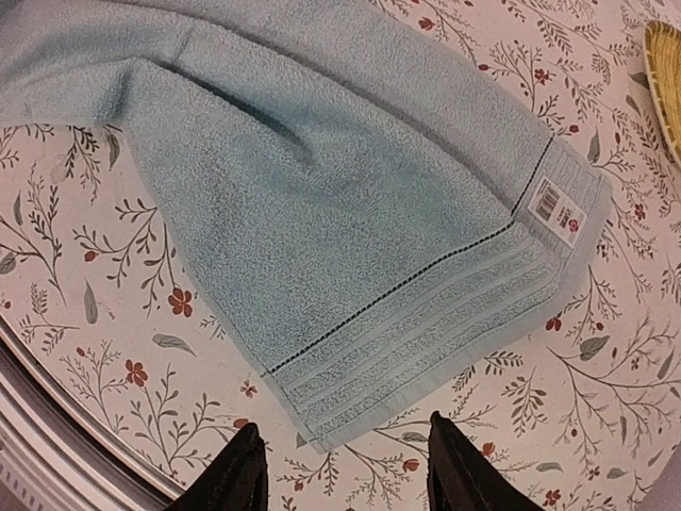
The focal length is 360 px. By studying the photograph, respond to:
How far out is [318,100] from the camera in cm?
21.4

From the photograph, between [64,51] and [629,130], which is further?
[629,130]

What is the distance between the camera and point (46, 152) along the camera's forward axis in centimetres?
20.9

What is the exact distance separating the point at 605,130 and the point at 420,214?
18.2 cm

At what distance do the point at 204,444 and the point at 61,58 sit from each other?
0.320 m

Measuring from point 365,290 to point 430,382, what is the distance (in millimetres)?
74

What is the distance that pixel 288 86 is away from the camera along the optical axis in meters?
0.215

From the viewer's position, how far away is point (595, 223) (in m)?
0.226

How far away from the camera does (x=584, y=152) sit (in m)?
0.227

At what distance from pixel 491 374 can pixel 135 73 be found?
32.7 cm

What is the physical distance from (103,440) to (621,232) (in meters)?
0.431

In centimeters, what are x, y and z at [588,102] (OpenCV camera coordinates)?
(19.9, -12.1, 22.8)

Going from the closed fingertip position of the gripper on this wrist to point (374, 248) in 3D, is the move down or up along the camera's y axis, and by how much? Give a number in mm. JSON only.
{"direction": "up", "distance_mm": 55}

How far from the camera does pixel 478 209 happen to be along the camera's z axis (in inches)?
8.55

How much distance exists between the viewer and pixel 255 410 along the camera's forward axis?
0.214 m

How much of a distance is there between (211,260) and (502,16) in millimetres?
284

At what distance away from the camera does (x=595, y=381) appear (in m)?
0.224

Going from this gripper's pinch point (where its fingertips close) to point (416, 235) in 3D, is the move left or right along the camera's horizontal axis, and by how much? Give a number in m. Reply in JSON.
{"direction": "right", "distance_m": 0.044}

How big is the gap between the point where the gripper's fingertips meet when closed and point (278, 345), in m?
0.128

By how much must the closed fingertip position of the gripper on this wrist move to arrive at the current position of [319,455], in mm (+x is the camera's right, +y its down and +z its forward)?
(-16, 81, 121)

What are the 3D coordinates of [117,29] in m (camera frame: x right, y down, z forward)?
(-0.171, -0.171, 0.203)

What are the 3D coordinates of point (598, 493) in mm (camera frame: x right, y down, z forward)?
(236, 221, 224)

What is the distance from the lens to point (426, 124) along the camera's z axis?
22.0 cm
